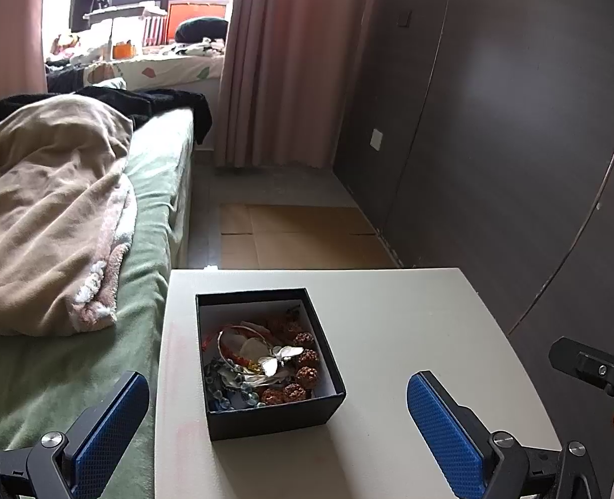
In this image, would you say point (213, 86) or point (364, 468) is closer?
point (364, 468)

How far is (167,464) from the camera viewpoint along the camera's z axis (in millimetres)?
177

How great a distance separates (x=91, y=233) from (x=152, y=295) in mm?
125

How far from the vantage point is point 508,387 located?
0.966 feet

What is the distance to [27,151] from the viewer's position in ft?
1.20

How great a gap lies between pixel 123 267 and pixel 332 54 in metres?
1.46

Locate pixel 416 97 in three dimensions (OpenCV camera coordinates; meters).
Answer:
(0.432, -0.595, 1.050)

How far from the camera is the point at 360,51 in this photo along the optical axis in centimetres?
135.8

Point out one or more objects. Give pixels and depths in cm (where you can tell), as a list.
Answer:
- white table (399, 336): 33.7 cm
- beige blanket (2, 231)
- dark panelled wall (524, 135)
- black open box (274, 416): 19.9 cm

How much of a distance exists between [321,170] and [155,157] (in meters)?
1.26

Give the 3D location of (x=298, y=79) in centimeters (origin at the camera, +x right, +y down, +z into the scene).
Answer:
(-2.5, -86.3, 140.0)

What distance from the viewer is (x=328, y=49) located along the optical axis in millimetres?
1317

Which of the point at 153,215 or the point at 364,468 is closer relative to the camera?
the point at 364,468

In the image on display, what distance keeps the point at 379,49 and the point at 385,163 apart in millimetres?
584

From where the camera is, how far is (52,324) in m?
0.22

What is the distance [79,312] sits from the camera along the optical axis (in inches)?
9.10

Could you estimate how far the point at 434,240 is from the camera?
1012mm
